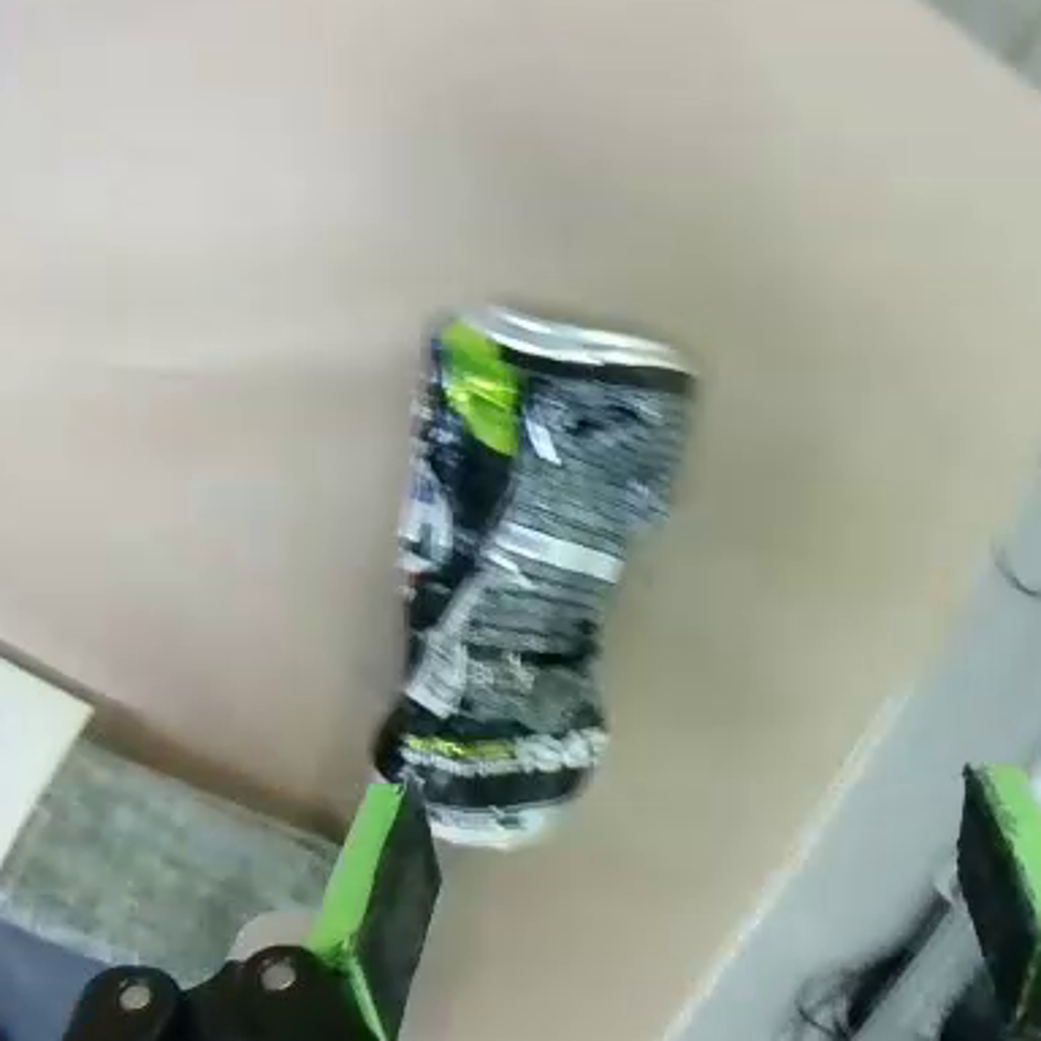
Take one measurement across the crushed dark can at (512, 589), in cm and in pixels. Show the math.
Actual size ≈ 12.4 cm
Edges: (455, 840), (572, 327)
Apparent size = √((572 - 455)² + (840 - 327)²) = 526 px
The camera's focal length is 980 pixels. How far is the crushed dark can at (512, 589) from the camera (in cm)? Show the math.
Depth = focal length × actual size / apparent size = 980 × 12.4 / 526 = 23.1 cm
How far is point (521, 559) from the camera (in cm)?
22.5
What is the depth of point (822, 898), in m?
1.380
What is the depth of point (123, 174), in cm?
21.4
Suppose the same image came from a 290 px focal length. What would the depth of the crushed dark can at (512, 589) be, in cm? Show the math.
Depth = focal length × actual size / apparent size = 290 × 12.4 / 526 = 6.8 cm
